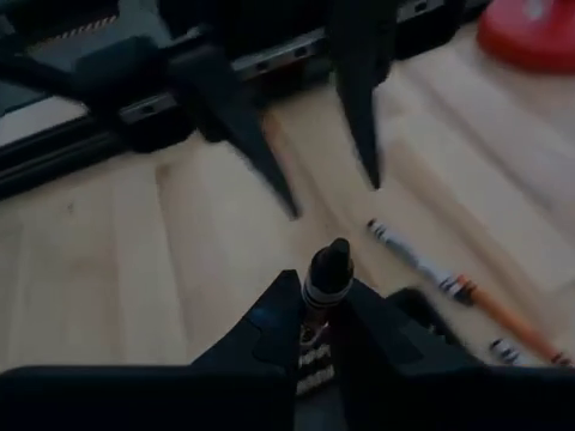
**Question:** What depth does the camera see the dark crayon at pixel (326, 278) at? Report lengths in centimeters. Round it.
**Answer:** 8 cm

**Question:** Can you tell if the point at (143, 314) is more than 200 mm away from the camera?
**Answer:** yes

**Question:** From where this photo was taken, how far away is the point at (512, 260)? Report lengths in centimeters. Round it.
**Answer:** 27 cm

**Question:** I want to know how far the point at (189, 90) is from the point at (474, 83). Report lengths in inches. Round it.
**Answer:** 13 in

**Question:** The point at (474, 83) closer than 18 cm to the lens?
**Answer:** no

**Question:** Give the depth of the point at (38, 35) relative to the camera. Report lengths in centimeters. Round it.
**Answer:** 69 cm

